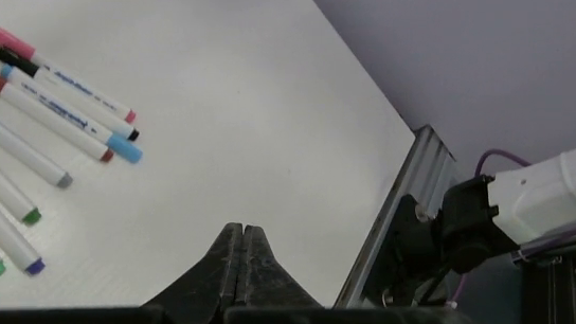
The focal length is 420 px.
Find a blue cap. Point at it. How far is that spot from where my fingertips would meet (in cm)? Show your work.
Where the fingertips would meet: at (243, 231), depth ≈ 14.9 cm
Blue cap: at (117, 142), depth ≈ 34.8 cm
Ahead = object depth − fingertip depth = 34.8 − 14.9 = 19.9 cm
Right of the fingertips ≈ -11.5 cm
Down from the fingertips ≈ -5.3 cm
Straight-line distance = √(ahead² + right² + down²) = √(19.9² + (-11.5)² + (-5.3)²) = 23.6 cm
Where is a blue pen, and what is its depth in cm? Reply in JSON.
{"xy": [16, 76], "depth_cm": 31.6}
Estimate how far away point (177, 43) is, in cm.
44.1
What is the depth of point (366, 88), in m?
0.67
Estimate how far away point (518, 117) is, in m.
0.66
